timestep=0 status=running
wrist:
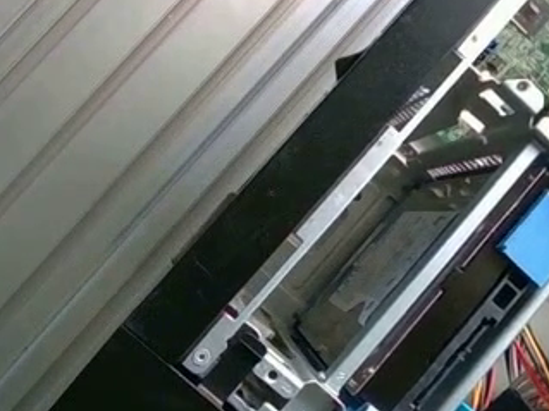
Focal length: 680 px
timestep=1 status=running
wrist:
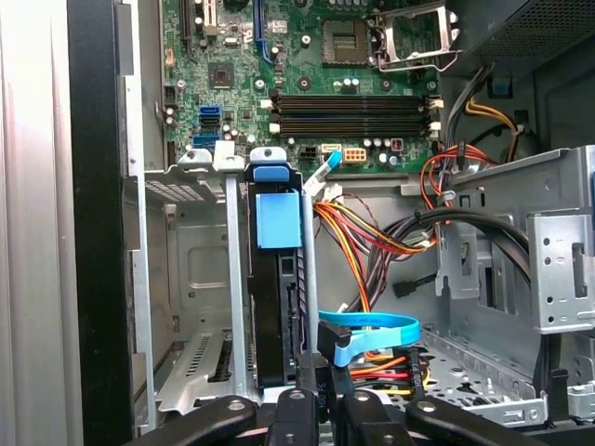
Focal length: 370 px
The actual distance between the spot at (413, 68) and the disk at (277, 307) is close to 254 millimetres.
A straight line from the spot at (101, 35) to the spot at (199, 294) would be 217 millimetres long.
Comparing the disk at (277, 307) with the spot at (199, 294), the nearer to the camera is the disk at (277, 307).
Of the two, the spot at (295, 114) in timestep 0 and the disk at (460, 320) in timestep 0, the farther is the spot at (295, 114) in timestep 0.
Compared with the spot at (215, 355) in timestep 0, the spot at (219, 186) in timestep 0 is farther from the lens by 171 millimetres.
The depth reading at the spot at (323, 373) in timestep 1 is 138 millimetres.
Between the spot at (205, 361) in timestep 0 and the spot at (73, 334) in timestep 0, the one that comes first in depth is the spot at (205, 361) in timestep 0.
